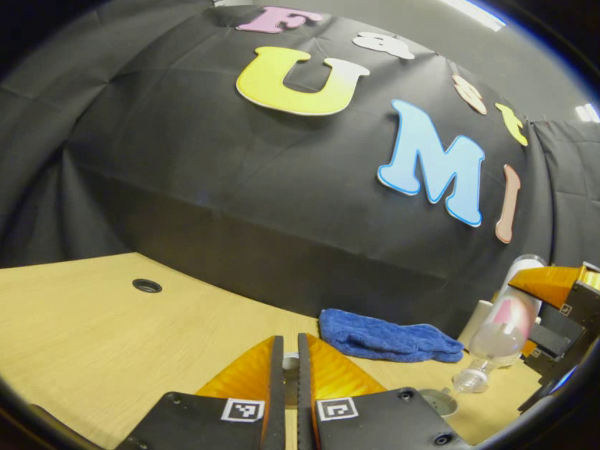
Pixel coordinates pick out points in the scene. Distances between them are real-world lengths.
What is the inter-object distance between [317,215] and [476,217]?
49.9 centimetres

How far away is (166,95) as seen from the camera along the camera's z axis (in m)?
0.47

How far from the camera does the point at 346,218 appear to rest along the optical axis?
0.52 meters

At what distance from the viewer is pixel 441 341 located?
0.43m

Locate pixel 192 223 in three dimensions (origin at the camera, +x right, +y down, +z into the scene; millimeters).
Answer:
(-244, -6, 485)

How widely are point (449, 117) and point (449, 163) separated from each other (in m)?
0.22

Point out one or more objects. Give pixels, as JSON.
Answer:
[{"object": "bottle", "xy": [499, 334]}]

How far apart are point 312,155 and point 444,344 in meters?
0.61

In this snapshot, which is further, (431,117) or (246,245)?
(431,117)

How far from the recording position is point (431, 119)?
561 mm

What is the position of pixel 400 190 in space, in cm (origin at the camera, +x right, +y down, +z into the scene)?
(25.0, -10.0, 53.1)

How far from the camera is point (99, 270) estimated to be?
0.959ft

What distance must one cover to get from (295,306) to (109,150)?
71.0 cm

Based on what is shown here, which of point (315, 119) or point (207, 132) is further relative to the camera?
point (315, 119)

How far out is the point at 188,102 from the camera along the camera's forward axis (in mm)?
477

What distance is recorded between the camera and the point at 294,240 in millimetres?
507

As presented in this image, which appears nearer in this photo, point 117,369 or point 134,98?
point 117,369

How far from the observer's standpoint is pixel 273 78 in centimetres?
50.9
